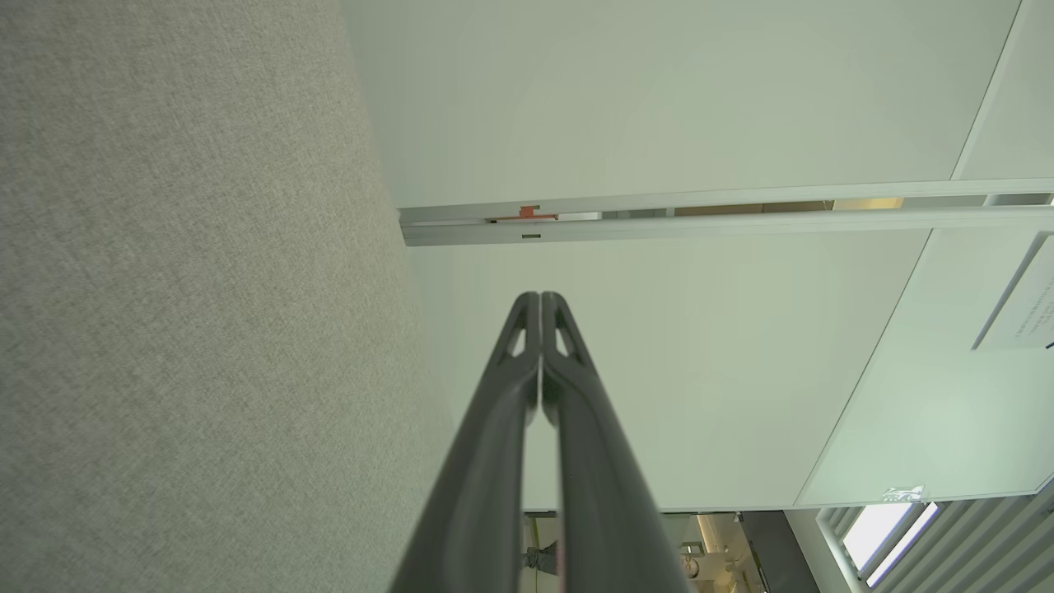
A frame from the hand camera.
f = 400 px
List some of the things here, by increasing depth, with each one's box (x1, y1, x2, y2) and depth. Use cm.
white cabinet: [343, 0, 1018, 208]; 64.1 cm
white cabinet: [410, 230, 929, 511]; 90.8 cm
white cabinet: [798, 228, 1054, 506]; 103.9 cm

